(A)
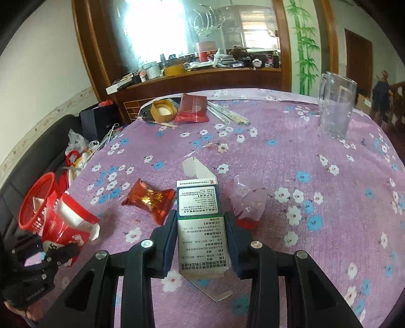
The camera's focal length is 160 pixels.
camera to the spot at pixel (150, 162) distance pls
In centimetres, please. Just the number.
29.5

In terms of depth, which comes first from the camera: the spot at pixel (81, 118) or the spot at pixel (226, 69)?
spot at pixel (226, 69)

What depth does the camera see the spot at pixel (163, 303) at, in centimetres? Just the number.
11.7

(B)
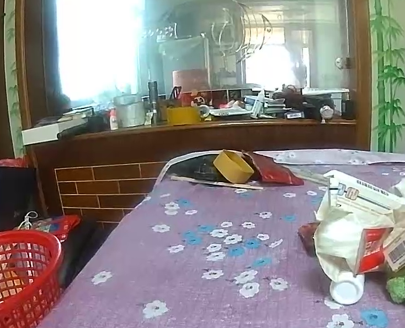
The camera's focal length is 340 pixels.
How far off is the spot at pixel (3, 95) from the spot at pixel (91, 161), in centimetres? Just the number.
64.9

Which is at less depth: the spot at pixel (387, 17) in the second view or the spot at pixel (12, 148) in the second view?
spot at pixel (387, 17) in the second view

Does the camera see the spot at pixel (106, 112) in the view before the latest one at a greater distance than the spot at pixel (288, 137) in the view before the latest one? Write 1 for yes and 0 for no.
1

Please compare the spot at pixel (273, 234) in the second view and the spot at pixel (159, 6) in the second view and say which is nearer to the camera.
spot at pixel (273, 234) in the second view

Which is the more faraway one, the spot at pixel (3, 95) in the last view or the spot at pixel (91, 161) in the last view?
spot at pixel (3, 95) in the last view

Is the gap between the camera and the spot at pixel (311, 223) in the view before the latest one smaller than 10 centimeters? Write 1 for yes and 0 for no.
0

